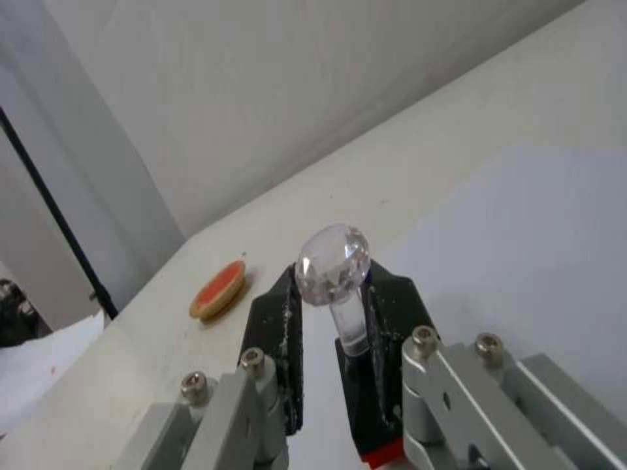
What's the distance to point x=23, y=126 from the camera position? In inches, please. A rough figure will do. About 30 in.
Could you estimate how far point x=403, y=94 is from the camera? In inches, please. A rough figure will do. About 17 in.
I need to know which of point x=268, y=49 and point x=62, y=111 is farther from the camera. Point x=62, y=111.
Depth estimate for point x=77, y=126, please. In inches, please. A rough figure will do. About 28 in.
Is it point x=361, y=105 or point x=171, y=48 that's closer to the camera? Point x=361, y=105.
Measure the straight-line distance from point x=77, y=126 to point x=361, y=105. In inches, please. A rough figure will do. About 26 in.
